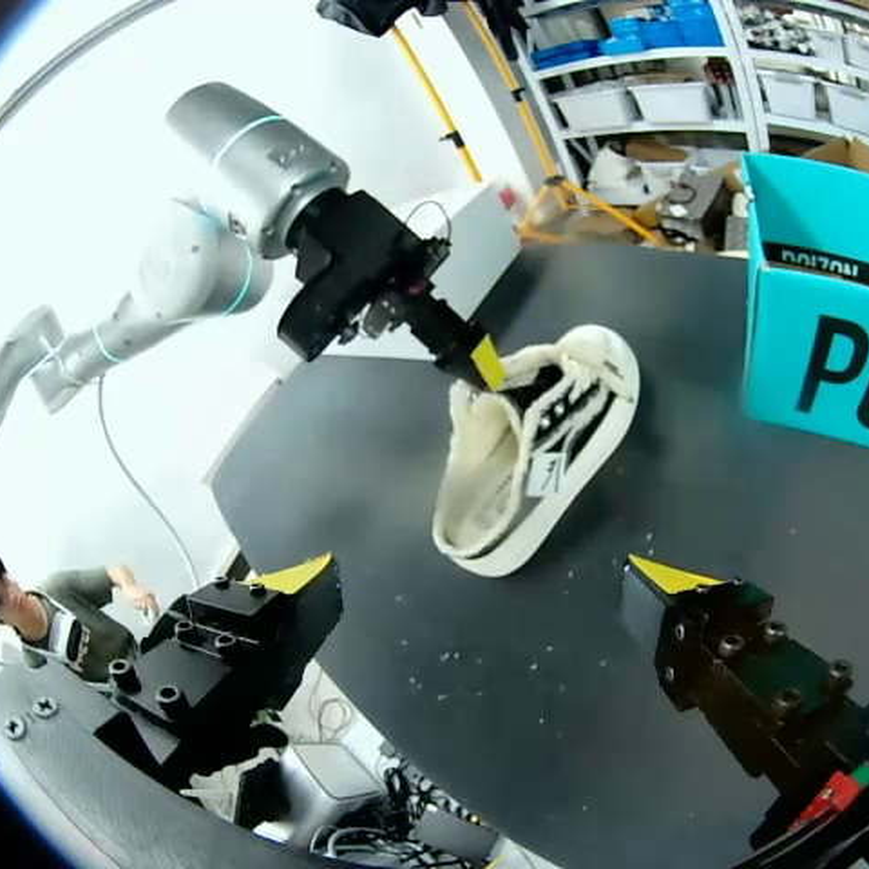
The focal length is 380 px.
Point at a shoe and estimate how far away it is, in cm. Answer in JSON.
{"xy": [527, 453], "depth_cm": 26.2}
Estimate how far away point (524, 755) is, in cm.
20.2
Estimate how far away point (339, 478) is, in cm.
46.1
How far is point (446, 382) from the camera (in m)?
0.482
